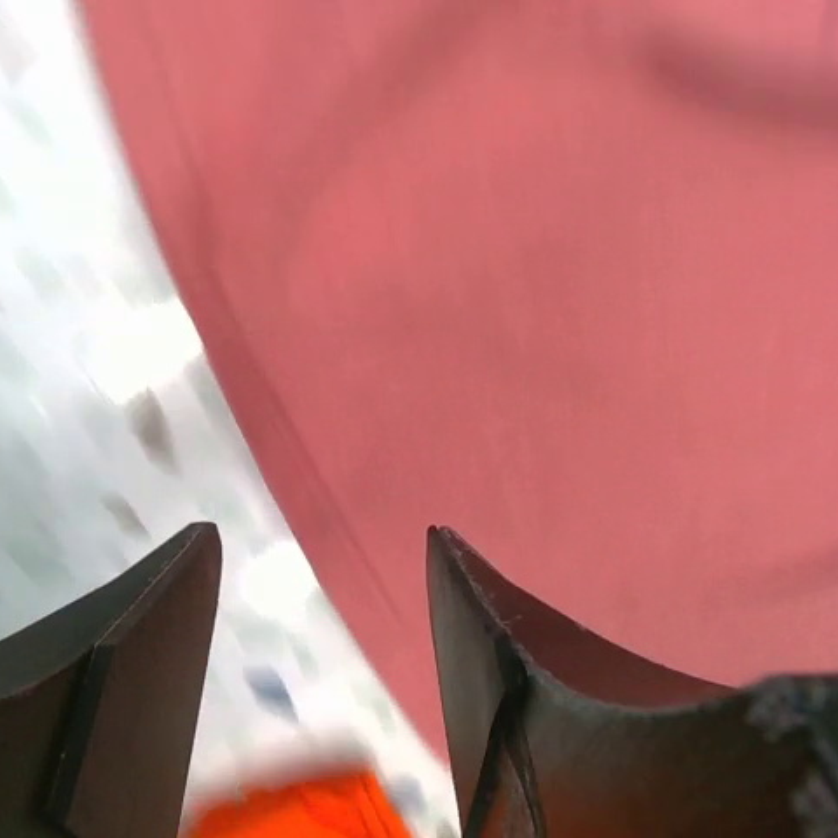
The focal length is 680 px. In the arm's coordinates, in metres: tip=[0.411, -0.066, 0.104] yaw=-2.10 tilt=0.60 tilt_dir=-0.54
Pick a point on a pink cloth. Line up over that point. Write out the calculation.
Pink cloth: pixel (540, 271)
Where the gripper would land: (329, 429)
Gap right in the picture: about 0.071 m
Gap up in the picture: about 0.054 m
Picture right, in the arm's axes = (cos(yaw), sin(yaw)) = (cos(-2.10), sin(-2.10)) = (-0.505, -0.863)
Picture up, in the arm's axes = (-sin(yaw), cos(yaw)) = (0.863, -0.505)
Move = gap right * picture right + gap up * picture up = 0.071 * (-0.505, -0.863) + 0.054 * (0.863, -0.505) = (0.011, -0.089) m
Goal = tip + move = (0.411, -0.066) + (0.011, -0.089) = (0.422, -0.155) m
Length of the move = sqrt(0.011^2 + (-0.089)^2) = 0.090 m
Already lined up (within 0.02 m)? 0.090 >= 0.02, so no
